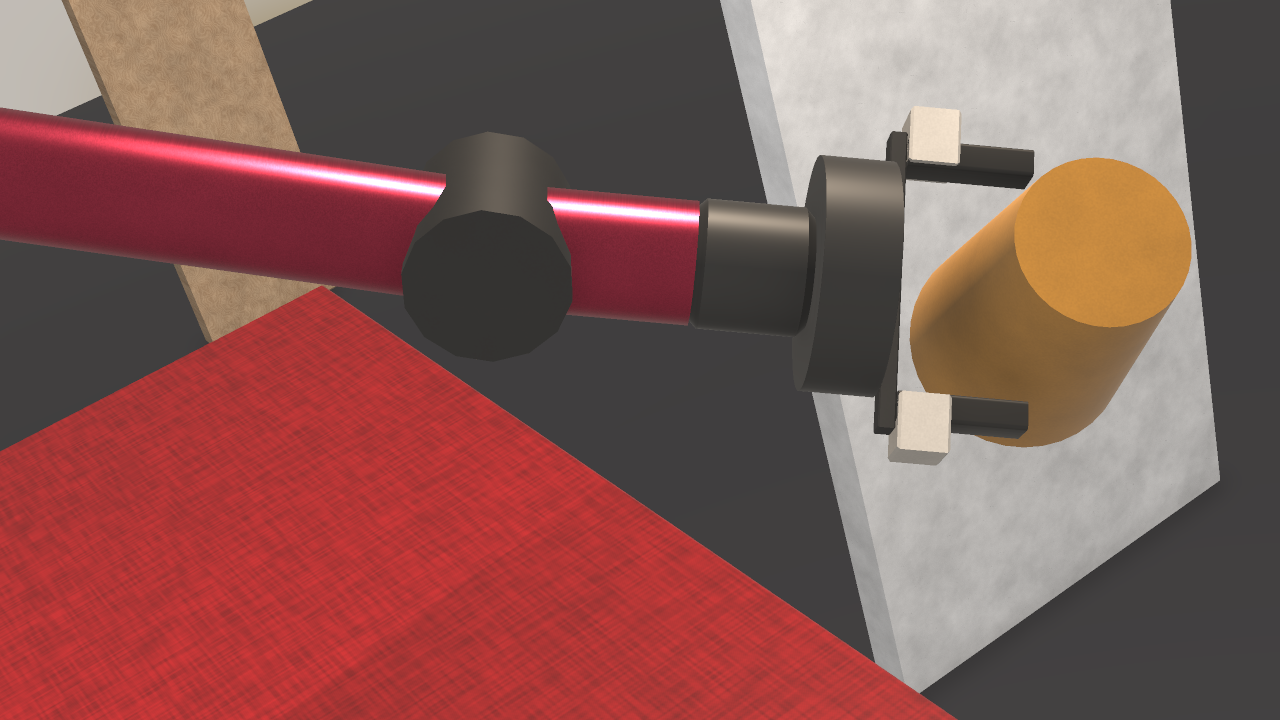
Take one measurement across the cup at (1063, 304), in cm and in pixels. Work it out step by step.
Real size ≈ 6.8 cm
Edges: (979, 231), (1132, 365)
Size in pixels = sqrt((1132 - 979)^2 + (365 - 231)^2) = 203 px
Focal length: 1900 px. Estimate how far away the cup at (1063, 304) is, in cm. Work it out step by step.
Distance = focal length * real size / size in pixels = 1900 * 6.8 / 203 = 63.6 cm
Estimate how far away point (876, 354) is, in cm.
62.5
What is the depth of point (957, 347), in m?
0.67
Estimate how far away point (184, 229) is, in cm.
61.7
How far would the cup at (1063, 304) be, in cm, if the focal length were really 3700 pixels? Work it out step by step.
Distance = focal length * real size / size in pixels = 3700 * 6.8 / 203 = 123.9 cm
